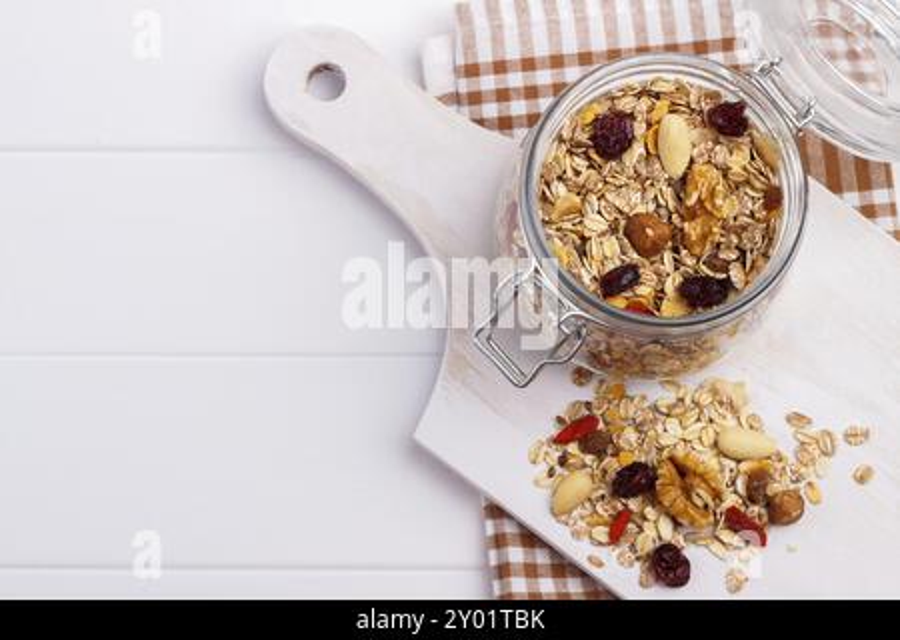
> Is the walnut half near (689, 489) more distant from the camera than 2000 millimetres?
no
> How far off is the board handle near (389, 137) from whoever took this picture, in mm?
around 721 millimetres
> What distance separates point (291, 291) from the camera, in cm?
around 73.7 centimetres
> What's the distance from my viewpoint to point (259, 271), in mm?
around 739 millimetres
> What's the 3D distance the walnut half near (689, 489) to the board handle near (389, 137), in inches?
around 6.5 inches
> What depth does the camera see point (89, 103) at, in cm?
around 75.2 centimetres
